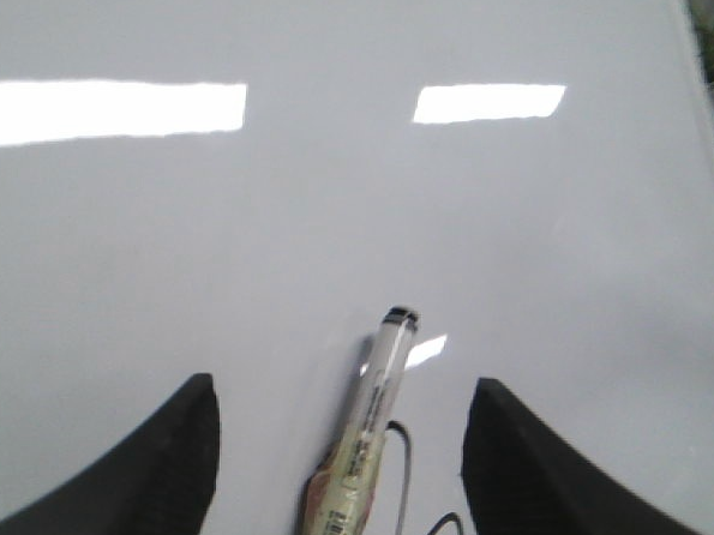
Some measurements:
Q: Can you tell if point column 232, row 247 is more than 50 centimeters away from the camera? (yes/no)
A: No
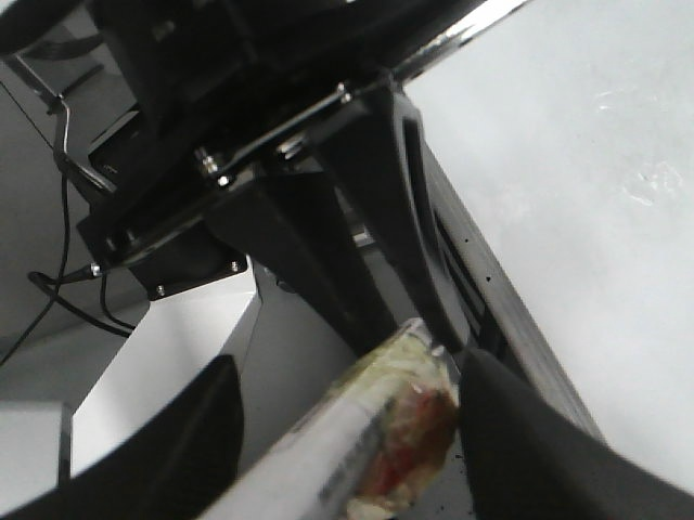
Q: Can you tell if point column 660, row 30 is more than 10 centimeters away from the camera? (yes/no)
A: Yes
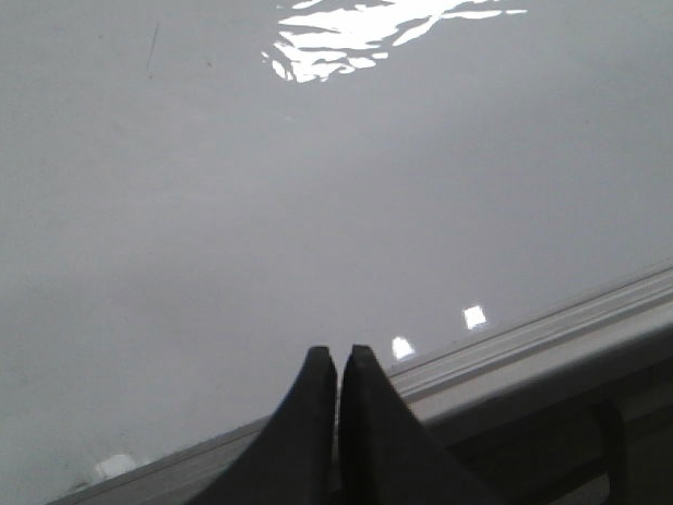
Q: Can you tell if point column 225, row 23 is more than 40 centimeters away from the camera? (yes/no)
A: No
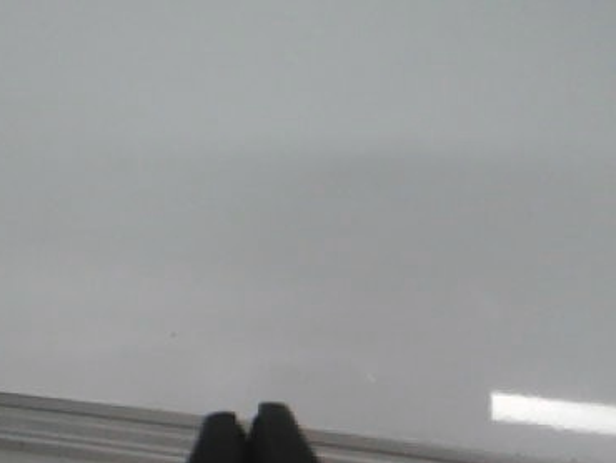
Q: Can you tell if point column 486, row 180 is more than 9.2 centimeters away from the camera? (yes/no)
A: Yes
